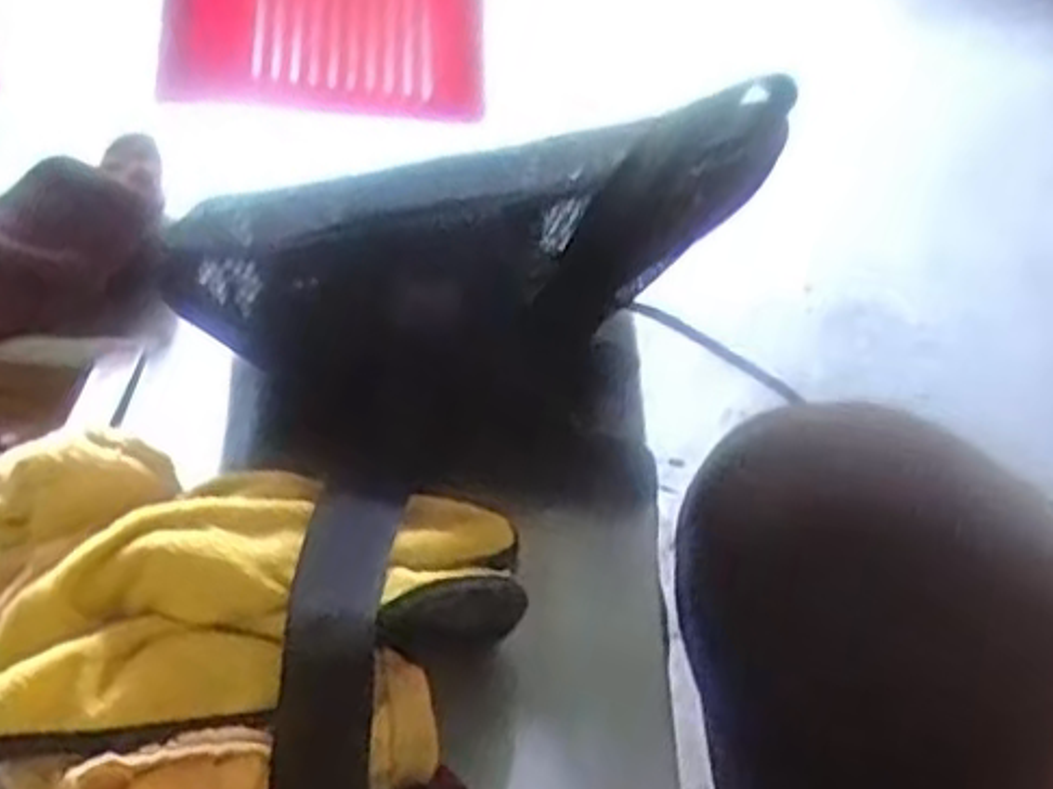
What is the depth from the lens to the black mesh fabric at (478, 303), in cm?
60.8
